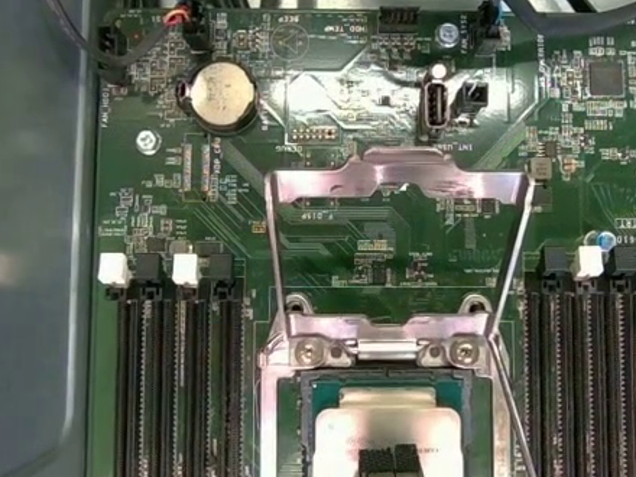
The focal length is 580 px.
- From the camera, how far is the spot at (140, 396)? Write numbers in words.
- eighteen centimetres
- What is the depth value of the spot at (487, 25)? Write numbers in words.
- seventeen centimetres
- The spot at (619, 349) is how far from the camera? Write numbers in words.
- seventeen centimetres
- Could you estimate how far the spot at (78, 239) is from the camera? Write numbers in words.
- eighteen centimetres
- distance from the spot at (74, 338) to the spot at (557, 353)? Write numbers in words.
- fourteen centimetres
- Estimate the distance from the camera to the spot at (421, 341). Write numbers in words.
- seventeen centimetres
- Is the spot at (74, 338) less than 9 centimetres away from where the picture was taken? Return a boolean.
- false
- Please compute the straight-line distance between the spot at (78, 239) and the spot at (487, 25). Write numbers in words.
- fourteen centimetres
